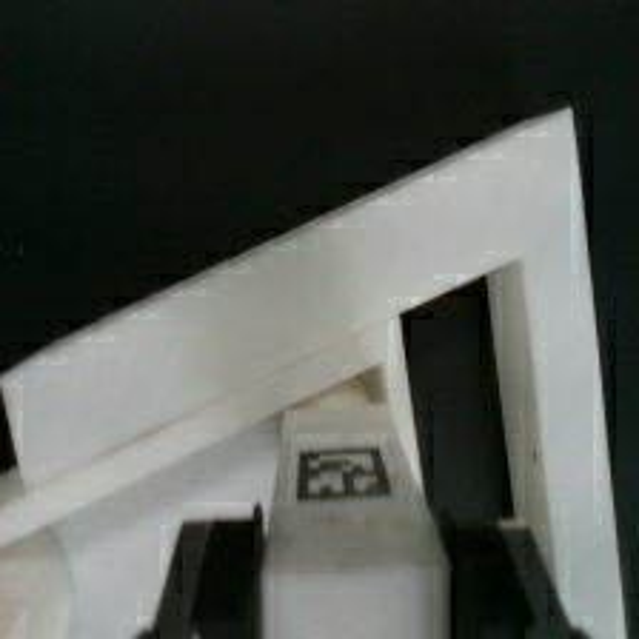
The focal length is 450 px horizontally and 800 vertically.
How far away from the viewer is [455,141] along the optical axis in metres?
0.16

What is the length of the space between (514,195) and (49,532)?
16.3 centimetres

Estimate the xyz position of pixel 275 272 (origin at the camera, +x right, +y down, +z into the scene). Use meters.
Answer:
(-0.014, -0.007, 0.128)

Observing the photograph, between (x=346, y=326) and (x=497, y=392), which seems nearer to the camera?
(x=346, y=326)

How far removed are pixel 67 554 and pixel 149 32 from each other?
0.346 ft

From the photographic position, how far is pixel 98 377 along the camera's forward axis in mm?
129

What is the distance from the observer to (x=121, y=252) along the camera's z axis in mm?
155

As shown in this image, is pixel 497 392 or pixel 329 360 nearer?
pixel 329 360

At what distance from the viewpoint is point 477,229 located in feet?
0.42

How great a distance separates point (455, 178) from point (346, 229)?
3.2 centimetres

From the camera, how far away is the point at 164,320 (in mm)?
128

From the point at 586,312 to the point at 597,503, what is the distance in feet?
0.11

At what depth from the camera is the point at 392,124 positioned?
15.4 centimetres

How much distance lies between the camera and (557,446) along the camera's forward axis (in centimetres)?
13.6

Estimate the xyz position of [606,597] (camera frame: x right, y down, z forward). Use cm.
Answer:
(8.8, 5.0, 14.1)

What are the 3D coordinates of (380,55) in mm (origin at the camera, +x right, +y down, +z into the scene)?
(19, -49, 152)

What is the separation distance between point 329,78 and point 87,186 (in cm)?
8.4

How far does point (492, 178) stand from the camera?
0.422 ft

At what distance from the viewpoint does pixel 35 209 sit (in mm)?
153

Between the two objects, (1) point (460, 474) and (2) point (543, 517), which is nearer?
(2) point (543, 517)
